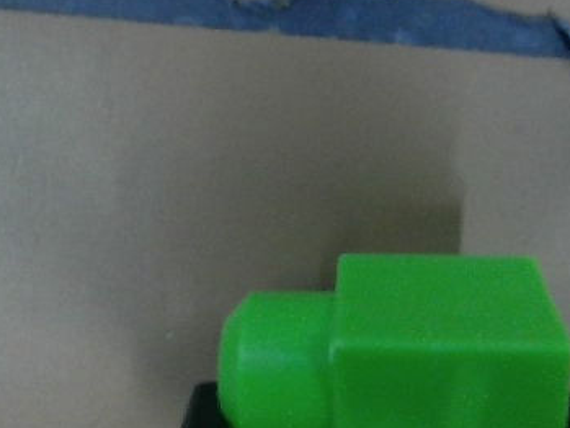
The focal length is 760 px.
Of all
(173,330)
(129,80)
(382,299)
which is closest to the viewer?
(382,299)

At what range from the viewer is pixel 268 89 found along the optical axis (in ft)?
0.504

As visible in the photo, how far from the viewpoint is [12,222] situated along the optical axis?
0.556ft

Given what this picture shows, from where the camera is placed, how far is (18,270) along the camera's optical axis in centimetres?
17.4

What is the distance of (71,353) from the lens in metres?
0.181

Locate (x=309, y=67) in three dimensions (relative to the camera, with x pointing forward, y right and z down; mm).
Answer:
(151, 5, -29)

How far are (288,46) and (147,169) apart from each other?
40 mm

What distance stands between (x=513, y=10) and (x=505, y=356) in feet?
0.222

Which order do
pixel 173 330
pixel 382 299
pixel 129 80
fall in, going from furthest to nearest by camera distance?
1. pixel 173 330
2. pixel 129 80
3. pixel 382 299

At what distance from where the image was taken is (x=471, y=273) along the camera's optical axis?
13.7 cm

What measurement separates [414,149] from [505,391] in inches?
2.17

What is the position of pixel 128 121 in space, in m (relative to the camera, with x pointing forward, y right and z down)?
(0.158, -0.032, -0.019)

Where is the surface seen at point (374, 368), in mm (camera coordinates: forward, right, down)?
(122, 14, 24)

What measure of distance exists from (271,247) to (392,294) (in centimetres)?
4.1

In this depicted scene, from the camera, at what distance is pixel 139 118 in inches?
6.22

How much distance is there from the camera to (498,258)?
0.461ft

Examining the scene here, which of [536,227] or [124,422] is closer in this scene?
[536,227]

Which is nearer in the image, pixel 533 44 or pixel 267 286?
pixel 533 44

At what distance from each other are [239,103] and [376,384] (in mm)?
64

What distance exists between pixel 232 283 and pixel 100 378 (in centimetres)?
4.0

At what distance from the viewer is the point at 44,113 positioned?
159mm

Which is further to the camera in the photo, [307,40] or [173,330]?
[173,330]

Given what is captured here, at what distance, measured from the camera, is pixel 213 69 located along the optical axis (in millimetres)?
153
